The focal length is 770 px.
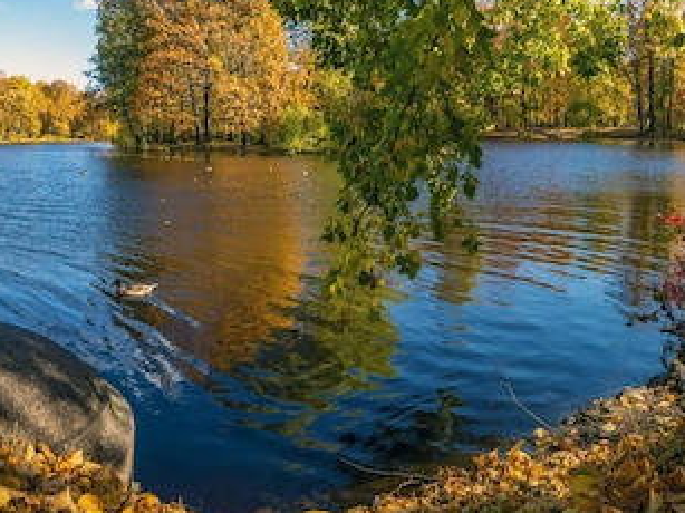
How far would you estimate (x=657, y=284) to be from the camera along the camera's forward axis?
50.5ft

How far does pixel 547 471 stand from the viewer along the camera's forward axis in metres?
5.51

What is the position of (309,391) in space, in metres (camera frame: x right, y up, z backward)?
(-0.42, -1.63, -9.31)

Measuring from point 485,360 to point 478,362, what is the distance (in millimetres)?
145

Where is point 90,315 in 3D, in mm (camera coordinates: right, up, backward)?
(-4154, -974, -12301)

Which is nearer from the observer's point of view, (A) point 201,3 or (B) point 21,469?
(B) point 21,469

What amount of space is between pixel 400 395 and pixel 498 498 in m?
4.47

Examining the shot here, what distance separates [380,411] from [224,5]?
159ft

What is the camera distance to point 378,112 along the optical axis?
271cm

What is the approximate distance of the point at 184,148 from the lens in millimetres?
59830

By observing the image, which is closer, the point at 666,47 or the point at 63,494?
the point at 63,494

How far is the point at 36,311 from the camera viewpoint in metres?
12.5

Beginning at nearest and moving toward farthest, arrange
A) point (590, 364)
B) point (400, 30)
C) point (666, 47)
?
point (400, 30) < point (666, 47) < point (590, 364)

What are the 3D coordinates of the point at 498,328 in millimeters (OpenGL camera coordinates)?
(2319, -1095, -12030)

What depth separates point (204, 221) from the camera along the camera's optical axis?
22.4m

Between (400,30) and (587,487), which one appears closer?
(400,30)

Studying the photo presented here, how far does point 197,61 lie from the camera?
5434 centimetres

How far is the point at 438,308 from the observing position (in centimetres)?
1307

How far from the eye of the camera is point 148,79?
5487cm

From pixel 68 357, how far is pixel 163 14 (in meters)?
52.1

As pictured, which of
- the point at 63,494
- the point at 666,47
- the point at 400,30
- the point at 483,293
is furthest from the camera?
the point at 483,293

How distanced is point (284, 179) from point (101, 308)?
78.8 ft

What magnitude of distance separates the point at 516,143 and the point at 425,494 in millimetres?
68567
